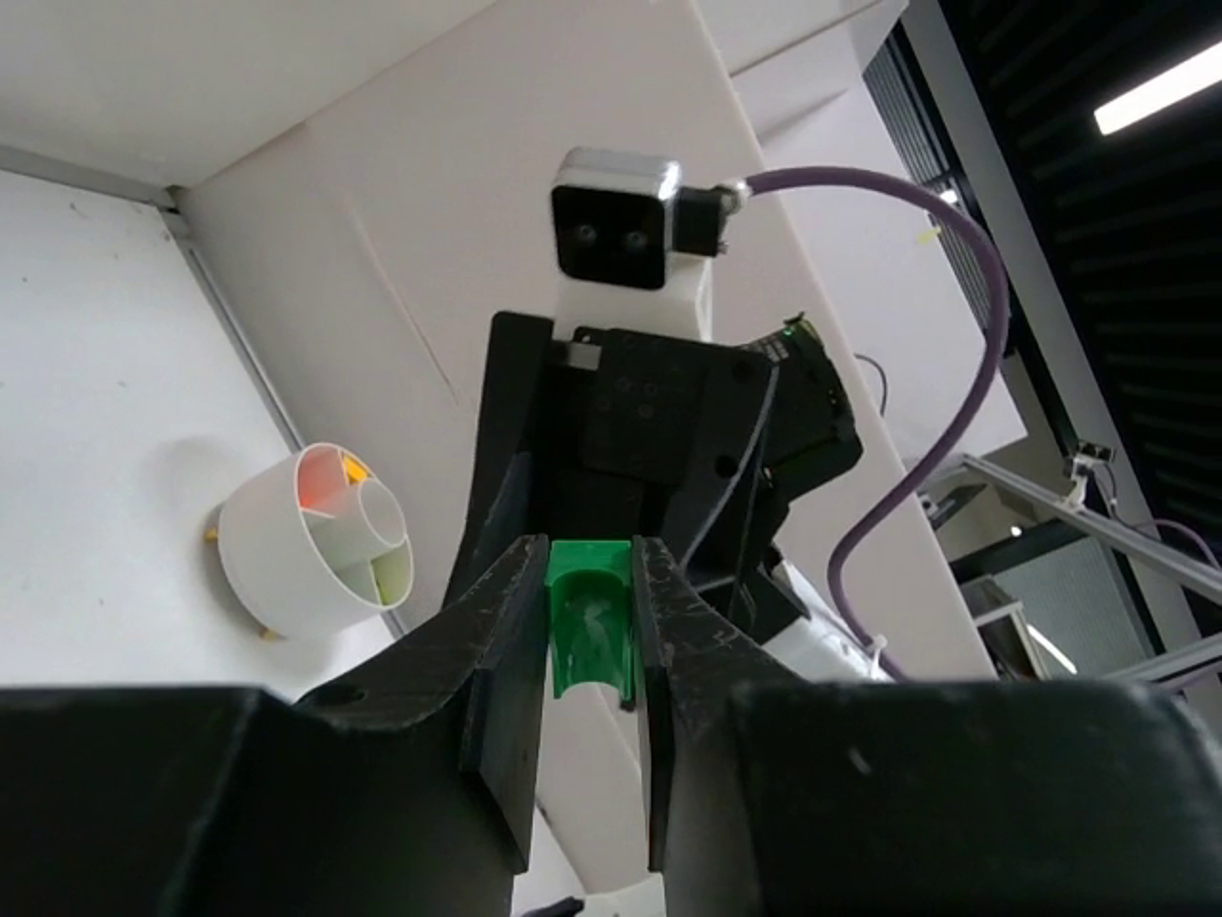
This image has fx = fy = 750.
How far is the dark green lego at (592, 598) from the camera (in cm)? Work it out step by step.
Real span ≈ 2.6 cm
Endpoints: (591, 542), (595, 683)
Span in the image = √((595 − 591)² + (683 − 542)²) = 141 px
Distance from the camera = focal length × real span / span in the image = 750 × 2.6 / 141 = 13.8 cm
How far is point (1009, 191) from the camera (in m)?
3.586
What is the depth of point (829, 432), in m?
0.327
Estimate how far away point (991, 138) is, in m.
3.555
